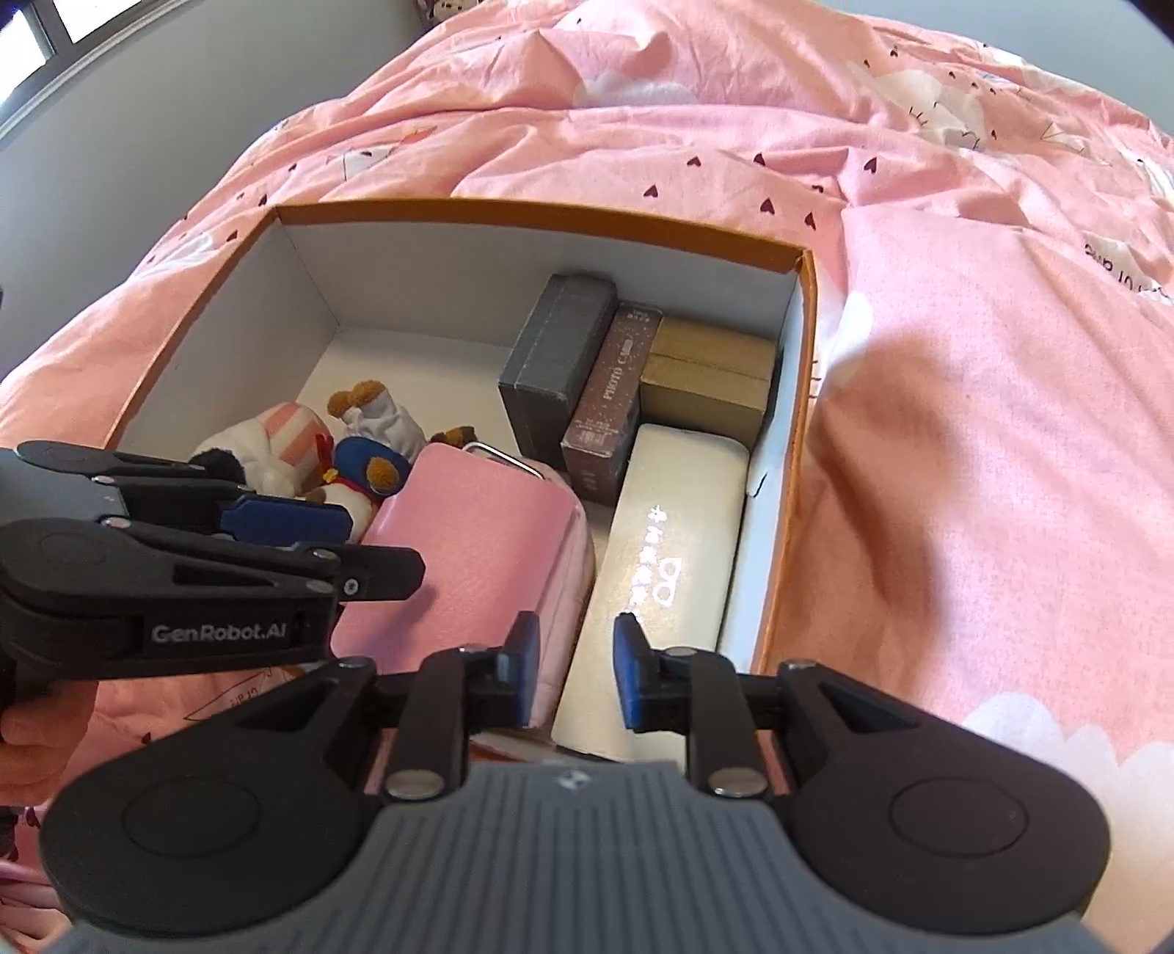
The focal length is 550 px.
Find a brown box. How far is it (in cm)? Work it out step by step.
Pixel: (706, 379)
Opposite edges: (646, 364), (768, 396)
Apparent size = √((768 − 646)² + (396 − 364)²) = 126 px
Actual size ≈ 5.8 cm
Distance = focal length × actual size ÷ apparent size = 550 × 5.8 ÷ 126 = 25.3 cm
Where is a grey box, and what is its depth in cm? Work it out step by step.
Pixel: (544, 376)
Opposite edges: (512, 351), (587, 375)
Apparent size = √((587 − 512)² + (375 − 351)²) = 79 px
Actual size ≈ 3.6 cm
Distance = focal length × actual size ÷ apparent size = 550 × 3.6 ÷ 79 = 25.1 cm
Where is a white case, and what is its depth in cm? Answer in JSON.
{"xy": [679, 511], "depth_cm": 25.1}
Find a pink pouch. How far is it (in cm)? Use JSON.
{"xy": [503, 541], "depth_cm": 22.3}
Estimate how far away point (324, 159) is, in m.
0.424
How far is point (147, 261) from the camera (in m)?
0.417
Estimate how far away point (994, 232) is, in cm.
21.5
